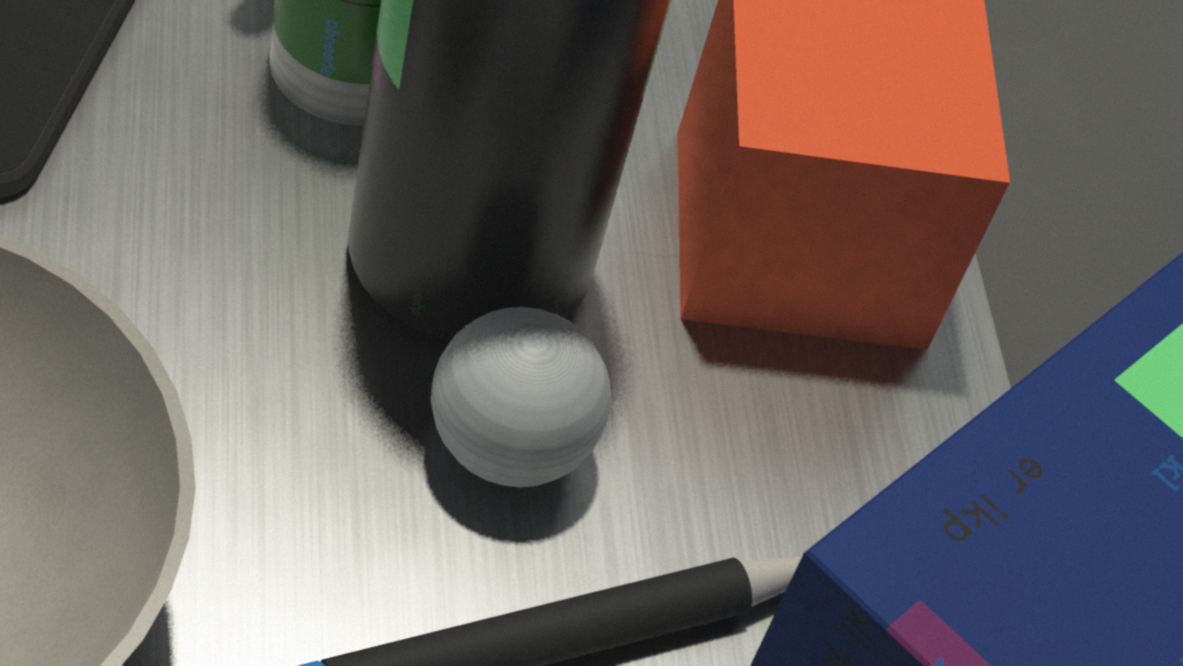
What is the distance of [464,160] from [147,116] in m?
0.12

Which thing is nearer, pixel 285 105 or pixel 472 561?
pixel 472 561

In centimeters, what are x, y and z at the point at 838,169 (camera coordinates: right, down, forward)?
(5.6, -3.7, 49.2)

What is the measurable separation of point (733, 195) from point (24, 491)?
16.9 centimetres

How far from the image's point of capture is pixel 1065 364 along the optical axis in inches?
18.00

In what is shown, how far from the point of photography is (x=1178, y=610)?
424 millimetres

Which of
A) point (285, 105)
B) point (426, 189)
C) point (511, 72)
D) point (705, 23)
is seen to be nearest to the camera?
point (511, 72)

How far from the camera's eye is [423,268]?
1.619ft

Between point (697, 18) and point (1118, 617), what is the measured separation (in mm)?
241

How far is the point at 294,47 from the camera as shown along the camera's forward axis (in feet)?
1.78

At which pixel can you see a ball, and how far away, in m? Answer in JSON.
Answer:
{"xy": [520, 397], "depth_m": 0.467}

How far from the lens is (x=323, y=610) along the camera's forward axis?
46.7cm

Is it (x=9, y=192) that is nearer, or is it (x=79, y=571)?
(x=79, y=571)

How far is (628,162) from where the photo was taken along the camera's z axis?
1.850ft

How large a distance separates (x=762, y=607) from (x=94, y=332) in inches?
6.21

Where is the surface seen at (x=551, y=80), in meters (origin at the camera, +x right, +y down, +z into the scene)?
(-0.008, -0.051, 0.443)

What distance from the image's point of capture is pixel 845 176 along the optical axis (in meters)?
0.49

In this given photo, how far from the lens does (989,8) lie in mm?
630
